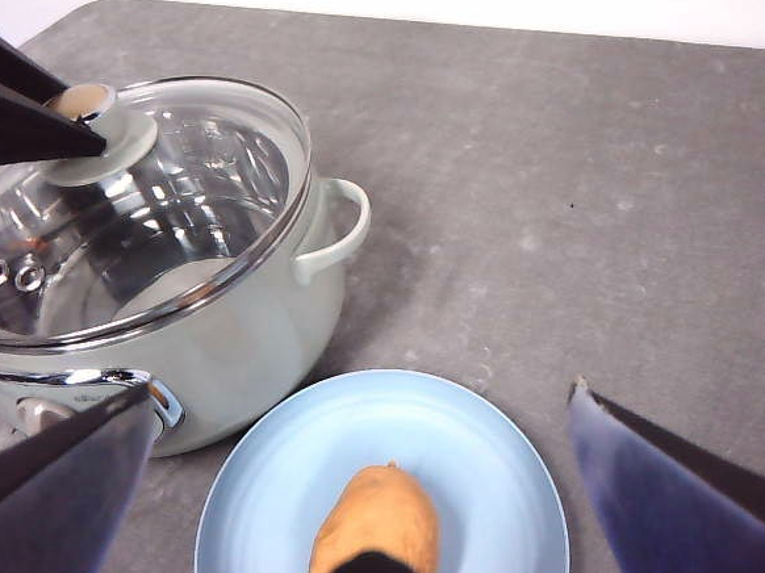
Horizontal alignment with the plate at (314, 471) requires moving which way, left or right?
It's left for the plate at (314, 471).
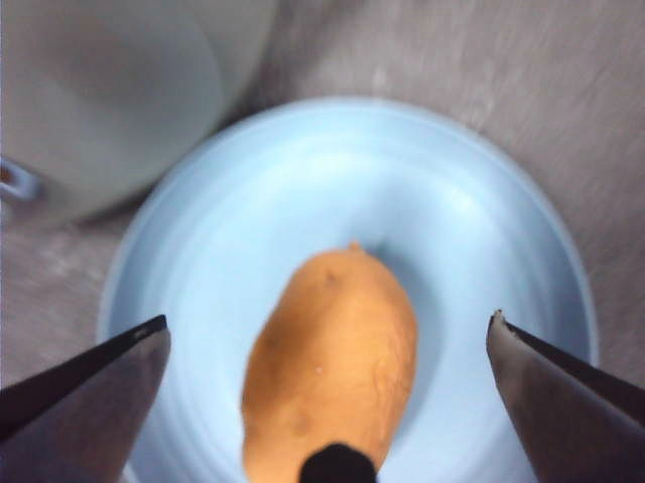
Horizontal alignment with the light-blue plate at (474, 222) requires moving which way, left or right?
It's right for the light-blue plate at (474, 222).
